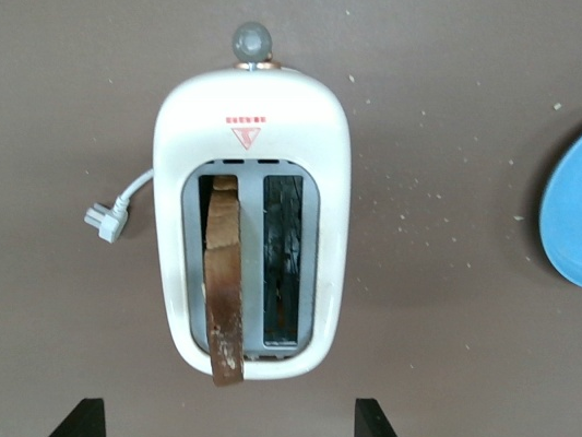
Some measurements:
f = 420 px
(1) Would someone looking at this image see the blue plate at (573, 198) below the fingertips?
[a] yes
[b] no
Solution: [b] no
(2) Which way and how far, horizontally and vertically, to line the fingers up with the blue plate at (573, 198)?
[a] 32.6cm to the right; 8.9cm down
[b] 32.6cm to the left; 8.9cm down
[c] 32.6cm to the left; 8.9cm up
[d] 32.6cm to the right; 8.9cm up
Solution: [d] 32.6cm to the right; 8.9cm up
